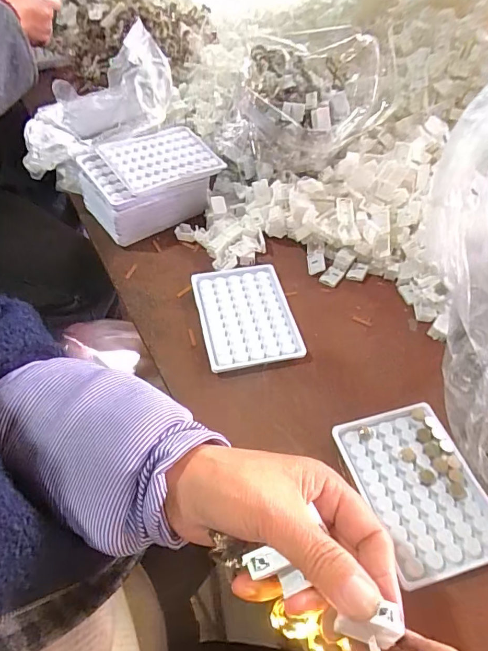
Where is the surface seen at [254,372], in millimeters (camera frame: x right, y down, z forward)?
(10, 47, 407)

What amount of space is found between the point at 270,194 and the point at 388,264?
0.550 feet

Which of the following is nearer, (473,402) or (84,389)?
(84,389)

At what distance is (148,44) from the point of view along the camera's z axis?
0.54 metres

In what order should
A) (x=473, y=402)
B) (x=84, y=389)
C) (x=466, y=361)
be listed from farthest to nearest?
(x=466, y=361) → (x=473, y=402) → (x=84, y=389)

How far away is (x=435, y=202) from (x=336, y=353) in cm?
16.3

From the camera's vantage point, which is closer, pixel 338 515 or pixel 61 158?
pixel 338 515

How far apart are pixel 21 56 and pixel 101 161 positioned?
344 millimetres

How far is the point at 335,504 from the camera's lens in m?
0.23

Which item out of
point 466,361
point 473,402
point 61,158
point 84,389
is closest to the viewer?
point 84,389

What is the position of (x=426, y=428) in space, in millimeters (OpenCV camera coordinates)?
(160, 91, 362)

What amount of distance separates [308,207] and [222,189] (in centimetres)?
14.0

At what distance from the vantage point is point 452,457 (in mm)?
342

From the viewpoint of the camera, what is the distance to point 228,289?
0.47 m

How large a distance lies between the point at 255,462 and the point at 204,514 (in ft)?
0.13

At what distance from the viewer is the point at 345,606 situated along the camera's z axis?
0.589 ft

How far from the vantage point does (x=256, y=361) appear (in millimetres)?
401

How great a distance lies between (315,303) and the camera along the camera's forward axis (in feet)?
1.53

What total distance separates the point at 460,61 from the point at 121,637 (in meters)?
0.76

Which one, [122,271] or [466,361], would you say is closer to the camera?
[466,361]

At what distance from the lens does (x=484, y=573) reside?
303mm

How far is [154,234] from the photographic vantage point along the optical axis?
1.728 feet

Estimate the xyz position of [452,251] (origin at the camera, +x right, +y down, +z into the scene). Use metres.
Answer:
(0.186, -0.065, 0.382)
